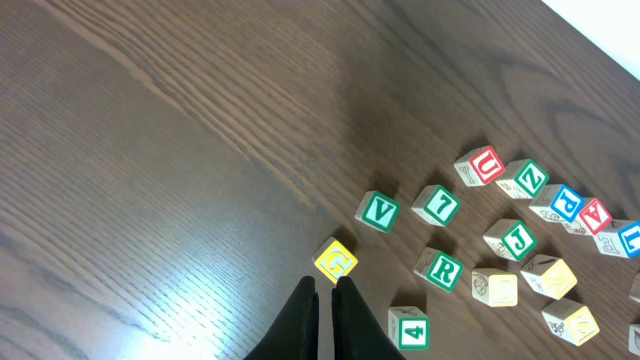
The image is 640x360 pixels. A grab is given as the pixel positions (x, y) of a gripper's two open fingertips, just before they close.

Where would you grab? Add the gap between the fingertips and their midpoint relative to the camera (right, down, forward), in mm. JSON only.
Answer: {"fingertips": [[350, 199], [397, 223]], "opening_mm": 53, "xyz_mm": [52, 31, 326]}

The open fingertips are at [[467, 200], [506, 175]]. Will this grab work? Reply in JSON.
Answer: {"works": false, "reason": "slips"}

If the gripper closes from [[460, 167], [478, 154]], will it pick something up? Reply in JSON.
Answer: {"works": false, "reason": "too_narrow"}

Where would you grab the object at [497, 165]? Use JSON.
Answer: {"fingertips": [[473, 128], [473, 206]]}

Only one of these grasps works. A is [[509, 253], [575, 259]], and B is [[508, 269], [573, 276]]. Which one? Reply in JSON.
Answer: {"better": "B", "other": "slips"}

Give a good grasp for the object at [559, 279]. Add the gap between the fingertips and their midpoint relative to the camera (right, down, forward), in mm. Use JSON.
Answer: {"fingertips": [[520, 289], [557, 254]], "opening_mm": 56, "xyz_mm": [231, 97, 342]}

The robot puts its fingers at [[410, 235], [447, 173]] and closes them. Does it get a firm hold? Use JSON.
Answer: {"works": true}

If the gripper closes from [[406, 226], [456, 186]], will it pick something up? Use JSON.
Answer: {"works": true}

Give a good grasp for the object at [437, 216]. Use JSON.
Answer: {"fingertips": [[405, 187], [456, 223]]}

